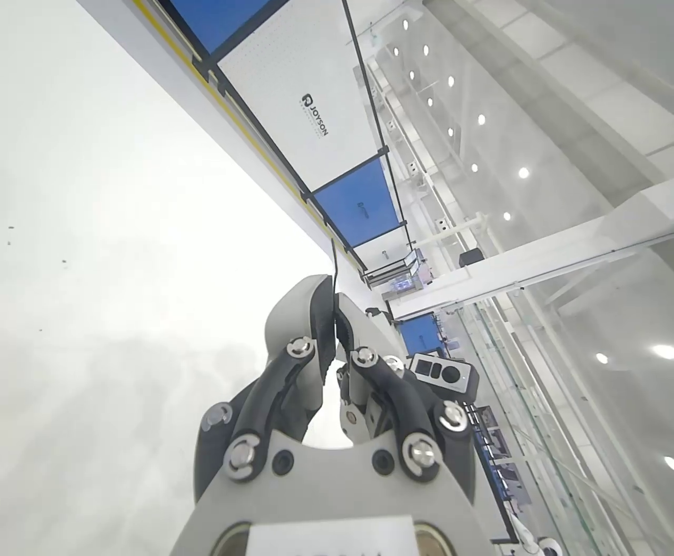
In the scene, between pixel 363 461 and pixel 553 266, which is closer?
pixel 363 461

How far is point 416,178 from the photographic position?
4.264 m

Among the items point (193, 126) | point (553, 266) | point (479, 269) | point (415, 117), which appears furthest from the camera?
point (415, 117)

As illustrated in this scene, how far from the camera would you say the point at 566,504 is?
3419 mm

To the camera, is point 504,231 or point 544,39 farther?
point 504,231

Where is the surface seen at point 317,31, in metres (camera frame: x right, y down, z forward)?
(-0.072, -1.454, 1.351)

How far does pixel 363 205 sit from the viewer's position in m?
2.466

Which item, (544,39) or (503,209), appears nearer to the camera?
(544,39)

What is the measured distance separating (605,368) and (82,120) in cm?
493.0

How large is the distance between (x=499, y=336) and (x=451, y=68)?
4456mm

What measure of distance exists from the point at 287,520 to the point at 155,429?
193 millimetres

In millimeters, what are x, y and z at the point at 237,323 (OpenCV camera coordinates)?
(-118, 51, 300)

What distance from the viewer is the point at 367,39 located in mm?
4208

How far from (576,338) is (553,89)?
10.572ft

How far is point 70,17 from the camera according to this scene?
212 mm

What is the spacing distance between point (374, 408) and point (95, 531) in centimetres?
19.1

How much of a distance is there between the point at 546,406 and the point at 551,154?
3.654 m

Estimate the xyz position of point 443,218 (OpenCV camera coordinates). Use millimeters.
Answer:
(1981, -1132, 4073)

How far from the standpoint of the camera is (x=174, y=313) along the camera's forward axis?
226 mm

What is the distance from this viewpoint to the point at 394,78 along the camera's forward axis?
463.9 centimetres

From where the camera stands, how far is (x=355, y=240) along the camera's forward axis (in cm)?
294.6

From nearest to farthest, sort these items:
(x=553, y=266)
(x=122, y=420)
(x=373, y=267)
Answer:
(x=122, y=420) → (x=553, y=266) → (x=373, y=267)

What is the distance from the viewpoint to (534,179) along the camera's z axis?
9.861 ft
